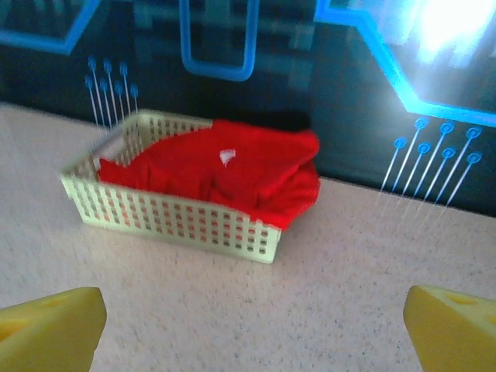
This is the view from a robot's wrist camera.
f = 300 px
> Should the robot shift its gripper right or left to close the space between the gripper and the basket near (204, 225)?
left
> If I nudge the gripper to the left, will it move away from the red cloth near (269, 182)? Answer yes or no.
yes
